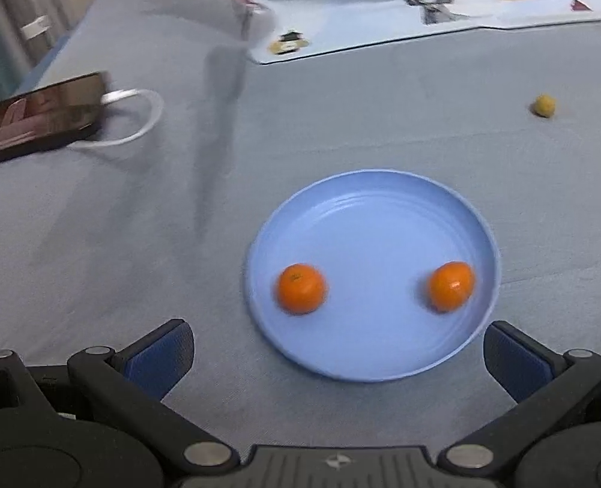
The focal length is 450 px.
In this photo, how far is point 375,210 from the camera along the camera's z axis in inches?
15.70

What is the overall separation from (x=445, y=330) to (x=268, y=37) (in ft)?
1.714

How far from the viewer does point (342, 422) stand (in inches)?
11.78

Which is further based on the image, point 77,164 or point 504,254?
point 504,254

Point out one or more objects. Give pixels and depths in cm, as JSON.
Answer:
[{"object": "dark phone", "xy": [24, 128], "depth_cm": 29.2}, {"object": "light blue plate", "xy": [371, 210], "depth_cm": 39.9}]

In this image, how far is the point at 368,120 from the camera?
1.619 ft

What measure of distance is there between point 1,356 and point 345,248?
1.041 ft

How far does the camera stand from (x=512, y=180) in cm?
40.7

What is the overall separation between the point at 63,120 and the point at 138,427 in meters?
0.297

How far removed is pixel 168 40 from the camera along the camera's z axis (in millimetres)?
416

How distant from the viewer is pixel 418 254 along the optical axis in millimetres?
366

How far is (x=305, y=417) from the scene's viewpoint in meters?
0.302

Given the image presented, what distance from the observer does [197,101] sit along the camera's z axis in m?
0.415

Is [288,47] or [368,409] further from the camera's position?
[288,47]

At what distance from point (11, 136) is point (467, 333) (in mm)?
377

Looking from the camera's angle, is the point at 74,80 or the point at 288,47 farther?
the point at 288,47

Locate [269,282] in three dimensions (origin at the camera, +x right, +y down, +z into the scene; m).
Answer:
(-0.026, 0.031, 0.362)

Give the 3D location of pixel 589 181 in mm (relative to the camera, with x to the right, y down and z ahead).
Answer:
(294, -61, 385)
